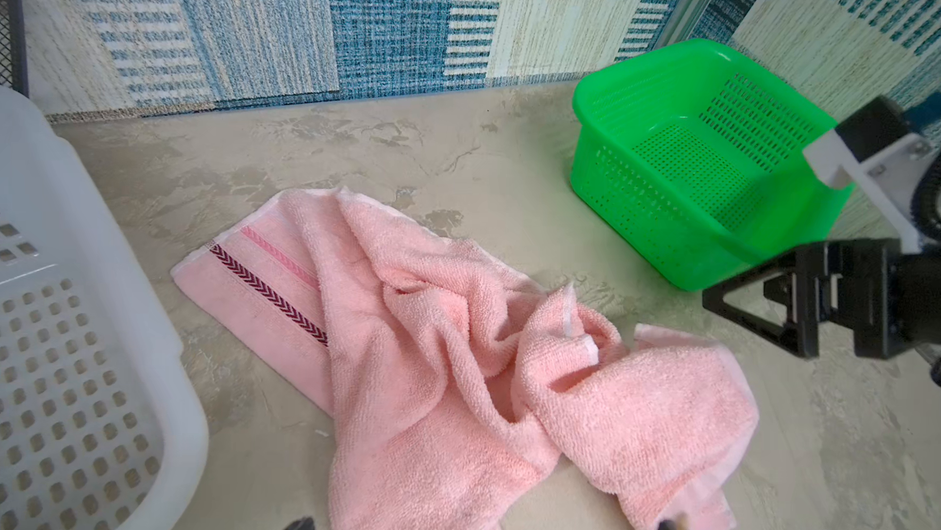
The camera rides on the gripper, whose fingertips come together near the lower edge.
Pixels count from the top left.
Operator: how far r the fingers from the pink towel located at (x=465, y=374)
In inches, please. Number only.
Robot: 6
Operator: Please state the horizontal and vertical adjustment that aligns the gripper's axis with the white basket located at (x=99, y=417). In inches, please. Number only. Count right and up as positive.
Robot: (-9, -3)
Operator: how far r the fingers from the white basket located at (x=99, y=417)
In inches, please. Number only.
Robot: 11
